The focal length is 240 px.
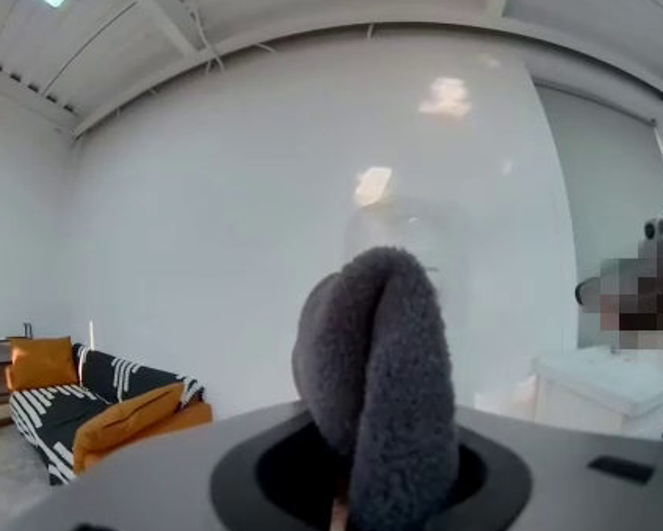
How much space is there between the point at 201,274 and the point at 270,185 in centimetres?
57.6

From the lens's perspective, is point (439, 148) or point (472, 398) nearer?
point (472, 398)

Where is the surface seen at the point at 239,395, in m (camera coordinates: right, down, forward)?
(-0.470, 0.628, 1.054)

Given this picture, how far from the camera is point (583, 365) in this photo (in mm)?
570

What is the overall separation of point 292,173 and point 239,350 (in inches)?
34.97

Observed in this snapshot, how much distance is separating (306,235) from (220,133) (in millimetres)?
887

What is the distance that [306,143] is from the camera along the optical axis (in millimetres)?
1138

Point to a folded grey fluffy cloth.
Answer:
[380, 350]

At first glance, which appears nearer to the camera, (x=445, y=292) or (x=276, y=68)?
(x=445, y=292)

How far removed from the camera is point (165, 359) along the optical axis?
46.86 inches

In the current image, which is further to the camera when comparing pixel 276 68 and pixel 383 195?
pixel 276 68

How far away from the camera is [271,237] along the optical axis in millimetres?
1112

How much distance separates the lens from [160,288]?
125.0 cm

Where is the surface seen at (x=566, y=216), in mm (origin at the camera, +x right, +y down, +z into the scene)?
(1115, -257, 799)

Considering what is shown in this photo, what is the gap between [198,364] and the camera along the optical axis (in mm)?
1131

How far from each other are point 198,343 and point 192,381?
20.8 centimetres

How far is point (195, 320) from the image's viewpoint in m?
1.16

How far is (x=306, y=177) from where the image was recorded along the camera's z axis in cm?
111.1
